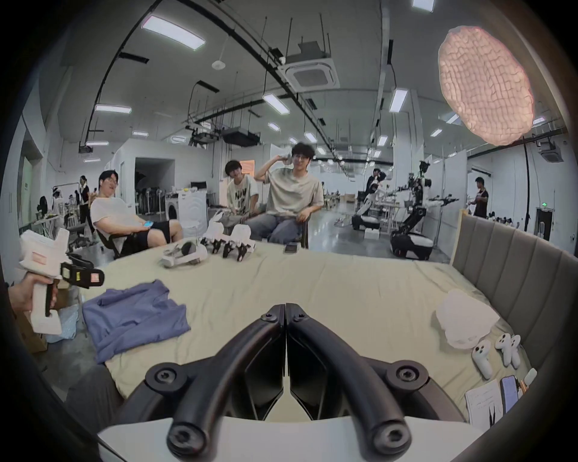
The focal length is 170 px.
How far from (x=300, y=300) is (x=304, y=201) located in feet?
3.69

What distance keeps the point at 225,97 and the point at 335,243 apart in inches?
259.17

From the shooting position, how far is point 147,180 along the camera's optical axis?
18.805 ft

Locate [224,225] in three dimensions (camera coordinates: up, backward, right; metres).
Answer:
(0.062, -1.789, -0.710)

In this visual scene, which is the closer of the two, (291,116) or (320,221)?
(320,221)

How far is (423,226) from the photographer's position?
325.5cm

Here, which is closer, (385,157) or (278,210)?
(278,210)

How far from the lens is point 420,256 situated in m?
2.06

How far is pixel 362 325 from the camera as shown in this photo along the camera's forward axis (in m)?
0.44

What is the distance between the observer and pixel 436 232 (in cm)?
263.2

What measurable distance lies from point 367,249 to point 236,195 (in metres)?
2.18

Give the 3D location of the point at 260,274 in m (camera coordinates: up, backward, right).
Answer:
(-0.198, -0.756, -0.129)

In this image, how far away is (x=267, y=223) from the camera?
159.7 centimetres

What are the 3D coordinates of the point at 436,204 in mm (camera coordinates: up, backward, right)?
(383, -1836, 2116)

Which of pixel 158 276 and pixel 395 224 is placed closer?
pixel 158 276

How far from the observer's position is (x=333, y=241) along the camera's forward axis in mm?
3094

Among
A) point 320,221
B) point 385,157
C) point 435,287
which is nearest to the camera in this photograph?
point 435,287

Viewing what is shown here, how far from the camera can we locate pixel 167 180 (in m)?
5.87

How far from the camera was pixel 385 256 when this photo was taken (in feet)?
7.54

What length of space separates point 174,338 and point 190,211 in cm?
257.1

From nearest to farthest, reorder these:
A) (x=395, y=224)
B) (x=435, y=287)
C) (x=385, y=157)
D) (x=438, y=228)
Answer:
(x=435, y=287) < (x=438, y=228) < (x=395, y=224) < (x=385, y=157)

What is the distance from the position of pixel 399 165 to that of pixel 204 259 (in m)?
6.16

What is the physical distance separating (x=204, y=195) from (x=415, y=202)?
137.01 inches
